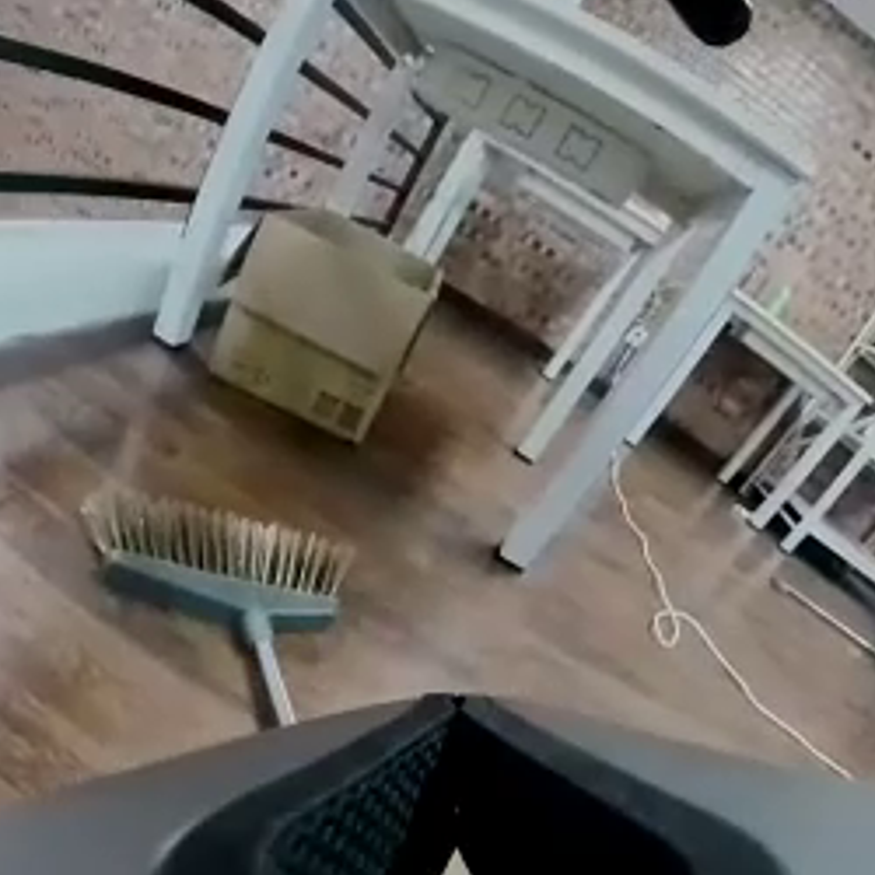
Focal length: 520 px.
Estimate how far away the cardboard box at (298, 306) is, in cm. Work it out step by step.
True span ≈ 26.8 cm
Opposite edges: (235, 275), (404, 359)
Span in the image = √((404 - 235)² + (359 - 275)²) = 189 px
Distance from the camera = focal length × true span / span in the image = 520 × 26.8 / 189 = 73.7 cm
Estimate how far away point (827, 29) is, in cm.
143.1
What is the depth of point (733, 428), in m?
2.064
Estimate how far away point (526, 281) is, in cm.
201.4
